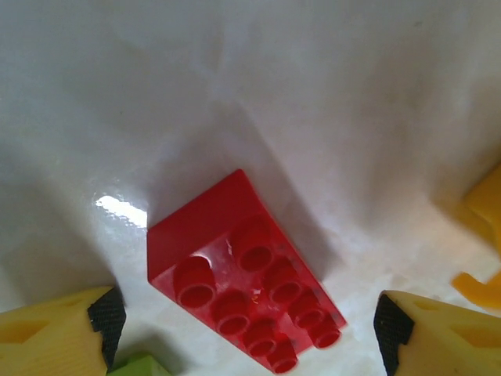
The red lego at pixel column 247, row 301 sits 0.6 in from the gripper's fingertips.
